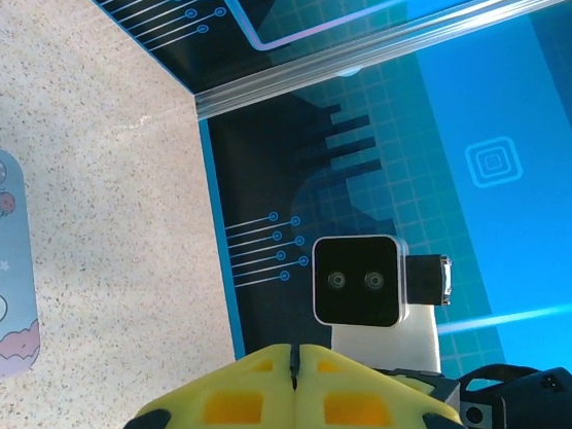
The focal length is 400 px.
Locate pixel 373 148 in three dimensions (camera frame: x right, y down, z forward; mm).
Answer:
(157, -117, 713)

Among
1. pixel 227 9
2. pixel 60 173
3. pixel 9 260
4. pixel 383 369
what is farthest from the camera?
pixel 227 9

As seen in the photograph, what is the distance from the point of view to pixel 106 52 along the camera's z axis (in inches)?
20.00

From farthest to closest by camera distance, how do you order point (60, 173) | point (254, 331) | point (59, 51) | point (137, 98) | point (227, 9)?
point (254, 331), point (227, 9), point (137, 98), point (59, 51), point (60, 173)

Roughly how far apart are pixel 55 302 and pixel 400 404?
34.9cm

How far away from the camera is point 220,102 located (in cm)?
78.9

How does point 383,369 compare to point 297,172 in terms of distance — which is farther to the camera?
point 297,172

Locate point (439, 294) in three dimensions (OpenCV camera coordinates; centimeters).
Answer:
(6.7, 3.5, 17.3)

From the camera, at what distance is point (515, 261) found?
61.7cm

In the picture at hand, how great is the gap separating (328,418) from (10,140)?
0.373 metres

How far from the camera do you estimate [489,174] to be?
0.650 m

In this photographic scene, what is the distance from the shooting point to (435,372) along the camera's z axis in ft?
0.548

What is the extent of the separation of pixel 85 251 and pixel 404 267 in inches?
12.68

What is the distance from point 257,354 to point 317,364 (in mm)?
13

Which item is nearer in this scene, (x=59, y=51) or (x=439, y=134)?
(x=59, y=51)

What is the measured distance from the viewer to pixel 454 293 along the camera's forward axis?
0.634 m

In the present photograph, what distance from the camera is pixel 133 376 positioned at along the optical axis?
0.405 m

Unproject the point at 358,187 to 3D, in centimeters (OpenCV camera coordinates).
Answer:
(12.8, -4.7, 70.9)

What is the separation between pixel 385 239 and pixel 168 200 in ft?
1.439

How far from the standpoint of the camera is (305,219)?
0.725 meters

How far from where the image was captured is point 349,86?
0.745 m

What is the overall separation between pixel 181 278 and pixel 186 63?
15.07 inches
